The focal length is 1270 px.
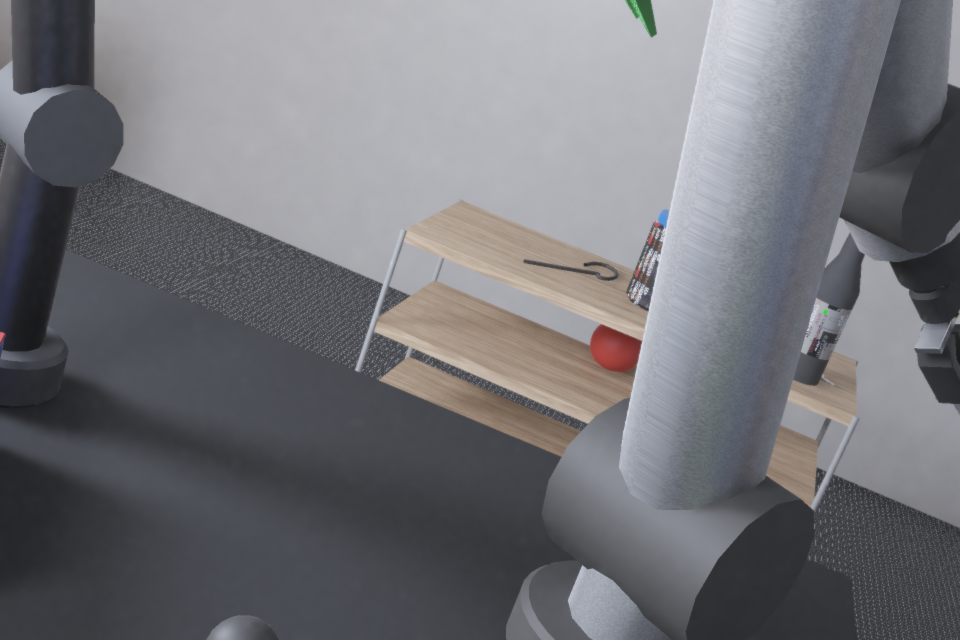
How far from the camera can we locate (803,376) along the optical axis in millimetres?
1718

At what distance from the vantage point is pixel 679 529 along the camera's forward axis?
69.1cm

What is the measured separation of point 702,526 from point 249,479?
1.063 feet

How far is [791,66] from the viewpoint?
1.871ft

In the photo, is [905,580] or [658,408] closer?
[658,408]

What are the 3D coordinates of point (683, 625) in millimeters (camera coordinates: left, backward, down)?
(-110, -689, 166)

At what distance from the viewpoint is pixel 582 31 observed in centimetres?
347.8

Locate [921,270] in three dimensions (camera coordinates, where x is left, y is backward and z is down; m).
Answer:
(-0.309, -0.890, -0.035)

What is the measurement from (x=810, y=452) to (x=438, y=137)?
1994mm

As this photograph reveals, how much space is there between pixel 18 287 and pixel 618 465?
1.321ft

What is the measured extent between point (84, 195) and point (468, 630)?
10.351 ft

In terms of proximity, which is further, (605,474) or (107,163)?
(107,163)

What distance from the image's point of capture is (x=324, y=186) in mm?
3794

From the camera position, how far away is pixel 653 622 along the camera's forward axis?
28.39 inches

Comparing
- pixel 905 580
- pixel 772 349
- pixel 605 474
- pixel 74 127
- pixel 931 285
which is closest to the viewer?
pixel 772 349

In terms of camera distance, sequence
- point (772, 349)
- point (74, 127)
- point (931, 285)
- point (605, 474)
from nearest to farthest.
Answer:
point (772, 349) < point (605, 474) < point (74, 127) < point (931, 285)

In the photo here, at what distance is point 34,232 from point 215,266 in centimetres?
271.6

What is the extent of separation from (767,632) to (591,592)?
213 mm

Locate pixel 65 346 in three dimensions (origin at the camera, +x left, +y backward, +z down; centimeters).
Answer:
(28.5, -87.3, 1.8)

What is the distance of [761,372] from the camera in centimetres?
65.2

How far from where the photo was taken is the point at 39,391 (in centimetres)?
84.6

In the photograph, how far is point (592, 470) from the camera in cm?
73.3

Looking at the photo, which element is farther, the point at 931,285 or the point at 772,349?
the point at 931,285
